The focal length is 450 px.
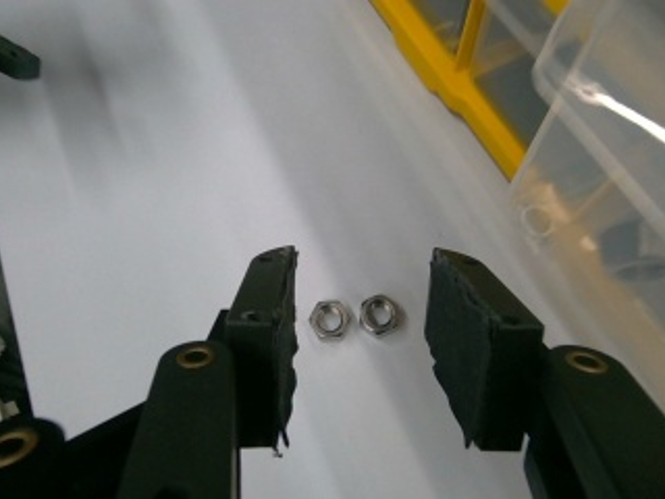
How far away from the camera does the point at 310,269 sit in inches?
10.84

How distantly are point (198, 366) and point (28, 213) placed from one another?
0.306 meters

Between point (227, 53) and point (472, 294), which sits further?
point (227, 53)

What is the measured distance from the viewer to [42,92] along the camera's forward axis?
34.5cm

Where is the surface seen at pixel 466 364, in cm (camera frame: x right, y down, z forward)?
(2.4, 2.0, 8.1)

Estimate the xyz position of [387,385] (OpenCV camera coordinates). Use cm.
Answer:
(3.0, 7.4, 24.7)

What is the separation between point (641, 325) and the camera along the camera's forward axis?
23.2cm

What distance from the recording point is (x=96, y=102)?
339 millimetres

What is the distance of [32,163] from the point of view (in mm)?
318

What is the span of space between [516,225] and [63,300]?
28.5 centimetres

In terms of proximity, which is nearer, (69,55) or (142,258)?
(142,258)

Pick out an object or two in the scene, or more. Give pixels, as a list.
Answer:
- clear drawer (645,188)

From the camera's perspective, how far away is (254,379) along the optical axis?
0.073 metres

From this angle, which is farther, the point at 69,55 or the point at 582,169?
the point at 69,55

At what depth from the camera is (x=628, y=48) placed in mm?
170

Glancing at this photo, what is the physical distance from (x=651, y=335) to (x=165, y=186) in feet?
0.972

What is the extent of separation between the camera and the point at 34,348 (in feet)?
0.871

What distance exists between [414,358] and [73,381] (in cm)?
19.7
